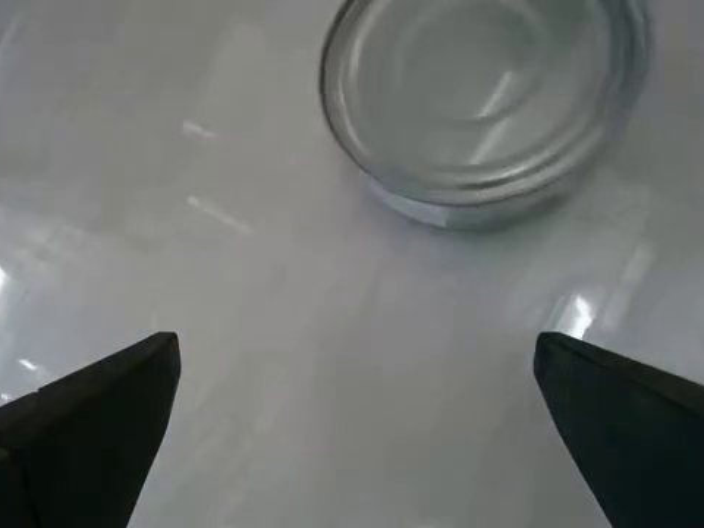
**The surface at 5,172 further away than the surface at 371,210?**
Yes.

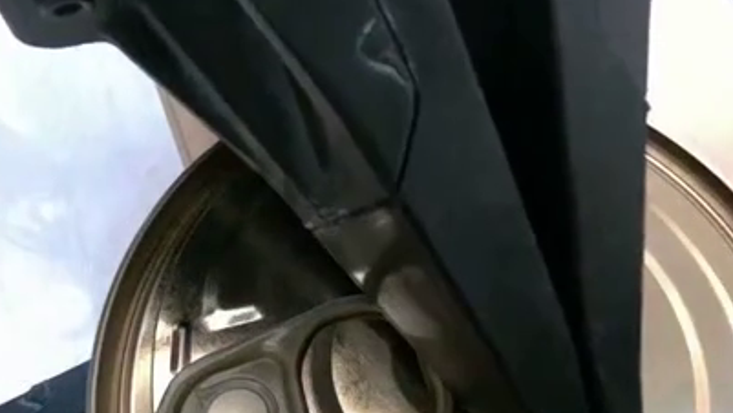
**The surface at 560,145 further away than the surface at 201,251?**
No.

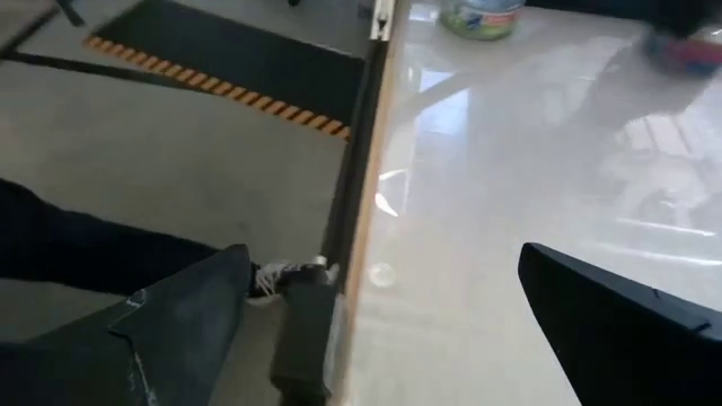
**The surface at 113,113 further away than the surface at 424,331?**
Yes.

